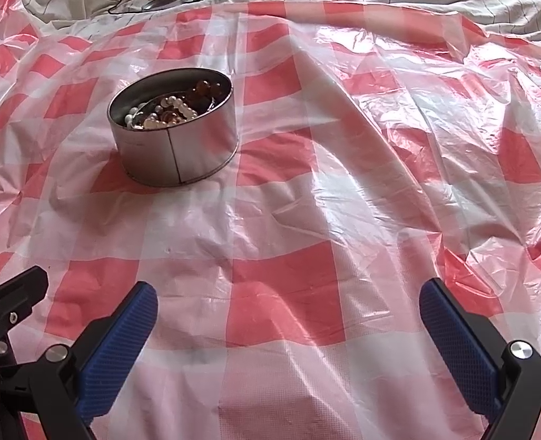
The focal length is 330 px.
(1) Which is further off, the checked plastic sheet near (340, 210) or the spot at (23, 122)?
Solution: spot at (23, 122)
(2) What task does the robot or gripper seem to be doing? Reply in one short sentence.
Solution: It seems to be reaching towards a round metal tin that holds beaded items, perhaps to pick something up.
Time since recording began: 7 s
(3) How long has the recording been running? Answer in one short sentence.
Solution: The recording has been running for 7 seconds.
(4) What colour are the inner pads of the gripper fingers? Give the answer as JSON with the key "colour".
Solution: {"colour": "blue"}
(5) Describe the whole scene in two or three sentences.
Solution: A shiny, wrinkled plastic sheet with a red and white checked pattern covers the surface. A round, open metal container with beads inside stands on it towards the upper left. Two dark gripper fingers with blue inner pads come in from the lower corners.
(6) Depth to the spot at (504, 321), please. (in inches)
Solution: 5.0
